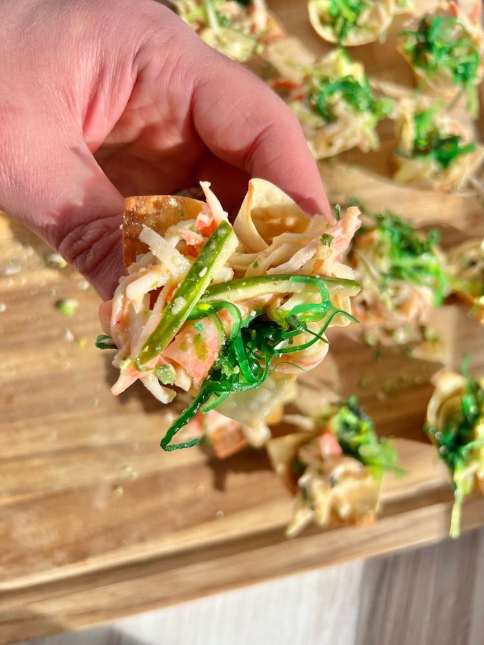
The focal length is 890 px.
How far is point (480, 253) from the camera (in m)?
0.328
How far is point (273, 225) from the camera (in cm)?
22.4
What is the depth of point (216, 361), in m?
0.206
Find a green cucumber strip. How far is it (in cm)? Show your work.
Location: (276, 287)
Edge pixels: (205, 291), (359, 283)
Span in pixels = sqrt((359 - 205)^2 + (291 - 283)^2) = 154 px
Physical span: about 3.5 cm
Distance = focal length * physical span / span in pixels = 890 * 3.5 / 154 = 20.2 cm
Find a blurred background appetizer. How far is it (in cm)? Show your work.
Location: (333, 466)
Edge pixels: (322, 525), (343, 402)
Span in pixels = sqrt((343 - 322)^2 + (525 - 402)^2) = 125 px
Physical span: about 4.3 cm
Distance = focal length * physical span / span in pixels = 890 * 4.3 / 125 = 30.6 cm
